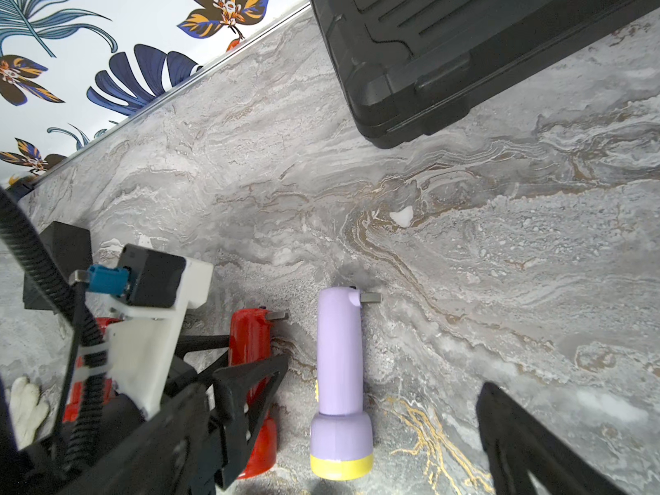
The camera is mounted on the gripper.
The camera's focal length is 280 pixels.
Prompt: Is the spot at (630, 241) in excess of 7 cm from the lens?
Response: yes

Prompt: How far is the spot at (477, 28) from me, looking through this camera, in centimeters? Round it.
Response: 18 cm

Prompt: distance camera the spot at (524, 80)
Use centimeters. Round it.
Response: 23 cm

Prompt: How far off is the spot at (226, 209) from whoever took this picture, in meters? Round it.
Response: 0.35 m

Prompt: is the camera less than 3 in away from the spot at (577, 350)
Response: no

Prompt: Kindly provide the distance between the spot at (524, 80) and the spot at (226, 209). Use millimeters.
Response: 332 mm

